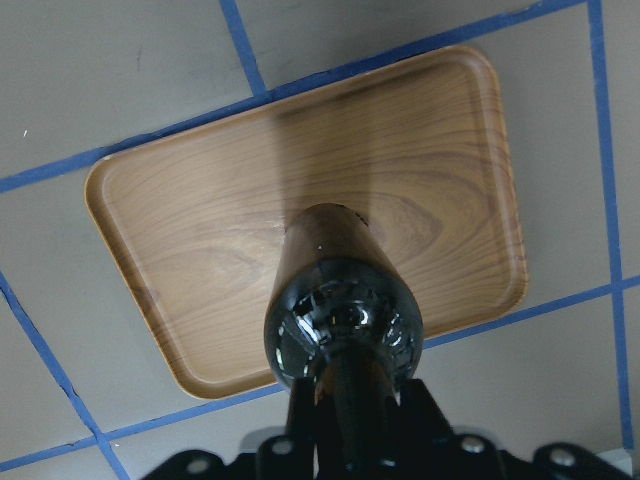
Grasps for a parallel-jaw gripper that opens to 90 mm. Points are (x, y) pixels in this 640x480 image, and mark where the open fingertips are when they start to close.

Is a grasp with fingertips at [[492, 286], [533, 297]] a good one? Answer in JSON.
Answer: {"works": true}

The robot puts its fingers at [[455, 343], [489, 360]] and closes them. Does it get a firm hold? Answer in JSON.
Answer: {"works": false, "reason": "misses"}

